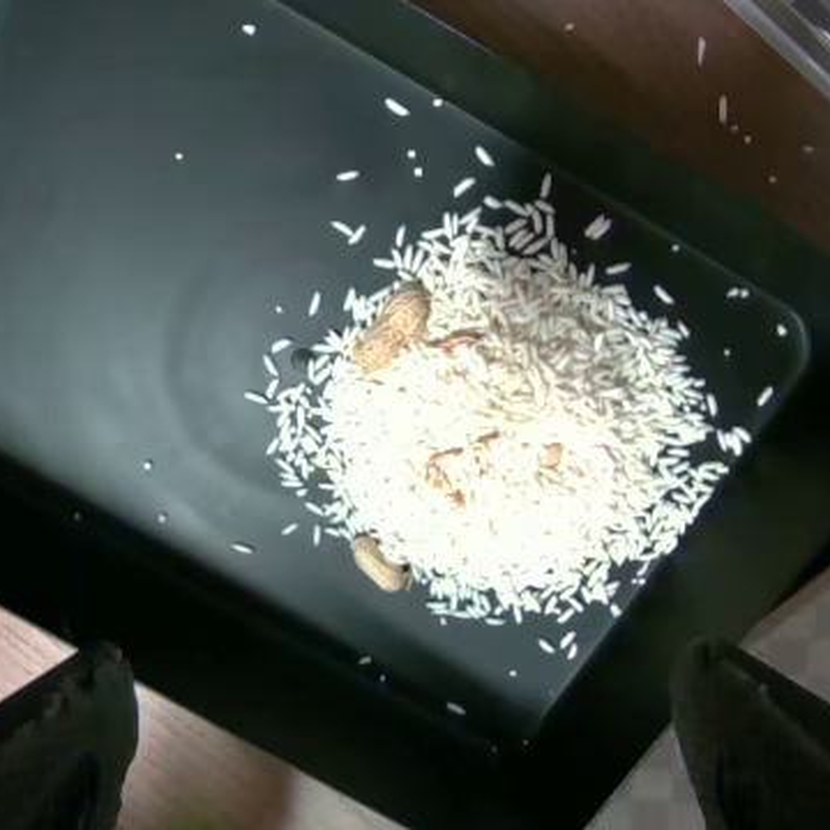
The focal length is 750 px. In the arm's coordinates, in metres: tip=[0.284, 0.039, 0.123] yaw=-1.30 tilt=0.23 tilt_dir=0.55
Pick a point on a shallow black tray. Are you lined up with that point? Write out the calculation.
Shallow black tray: pixel (49, 210)
Going straight down, the gripper lands at: (423, 434)
Error right in the picture ≈ -0.110 m
Error up in the picture ≈ 0.062 m
Picture right, in the arm's axes = (cos(yaw), sin(yaw)) = (cos(-1.30), sin(-1.30)) = (0.267, -0.964)
Picture up, in the arm's axes = (-sin(yaw), cos(yaw)) = (0.964, 0.267)
Move = error right · picture right + error up · picture up = -0.110 · (0.267, -0.964) + 0.062 · (0.964, 0.267) = (0.030, 0.123) m
New position = tip + move = (0.284, 0.039) + (0.030, 0.123) = (0.314, 0.162) m
Length of the move = √(0.030² + 0.123²) = 0.127 m
Lined up (within 0.02 m)? 0.127 ≥ 0.02, so no
